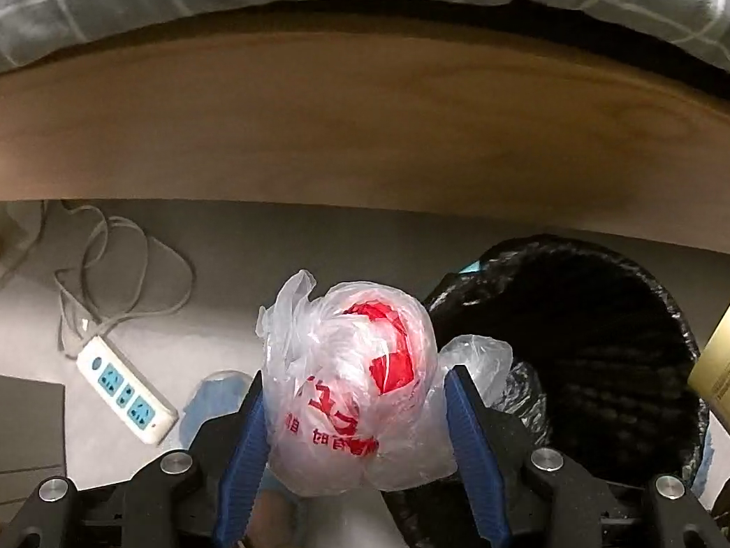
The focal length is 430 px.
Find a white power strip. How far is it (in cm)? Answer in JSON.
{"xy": [126, 393], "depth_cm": 50.0}
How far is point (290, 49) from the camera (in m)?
0.167
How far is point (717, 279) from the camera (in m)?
0.549
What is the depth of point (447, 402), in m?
0.108
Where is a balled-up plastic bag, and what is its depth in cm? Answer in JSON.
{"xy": [350, 387], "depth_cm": 9.4}
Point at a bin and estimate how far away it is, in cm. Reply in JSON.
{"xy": [565, 379], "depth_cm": 45.4}
